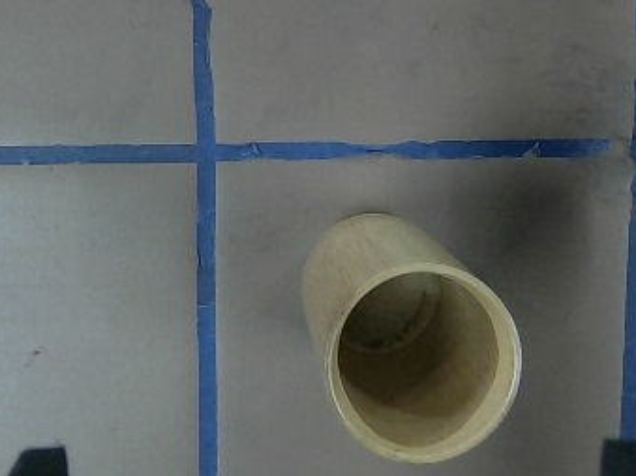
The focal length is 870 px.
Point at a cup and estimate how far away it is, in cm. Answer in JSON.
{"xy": [417, 342], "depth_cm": 45.9}
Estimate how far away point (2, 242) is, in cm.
46.7
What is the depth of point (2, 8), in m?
0.455
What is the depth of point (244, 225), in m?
0.470
